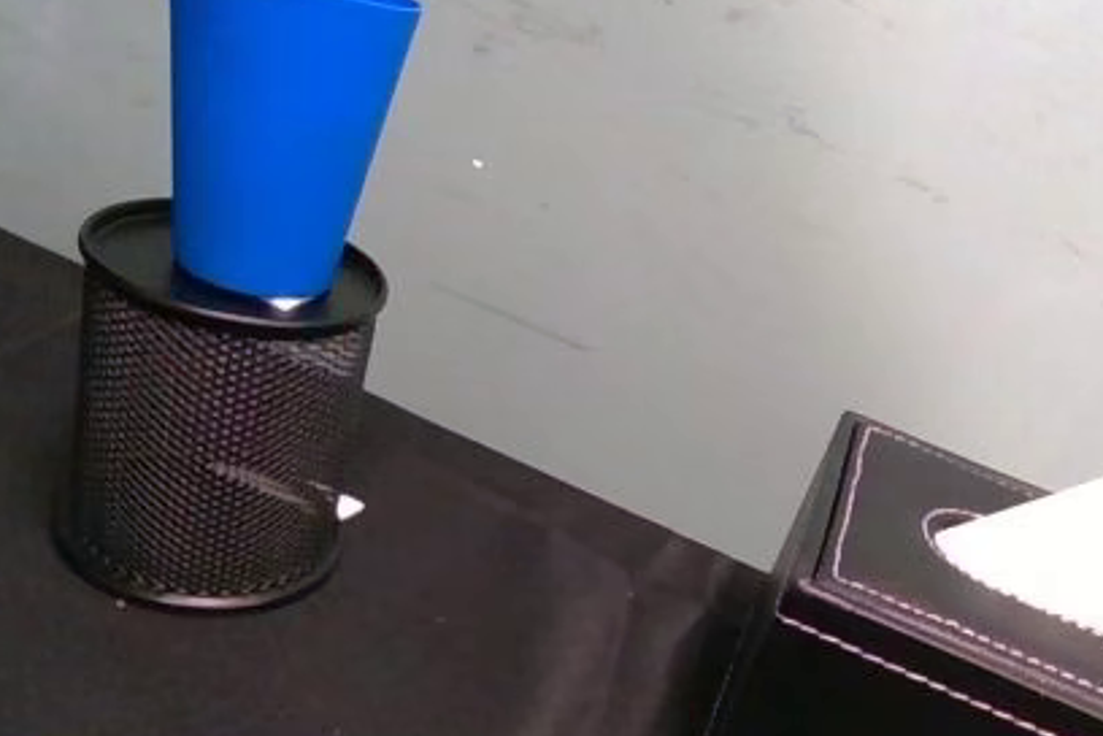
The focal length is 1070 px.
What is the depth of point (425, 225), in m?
0.73
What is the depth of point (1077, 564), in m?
0.28
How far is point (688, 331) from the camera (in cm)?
69.3
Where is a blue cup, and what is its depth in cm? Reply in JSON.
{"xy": [287, 44], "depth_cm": 25.1}
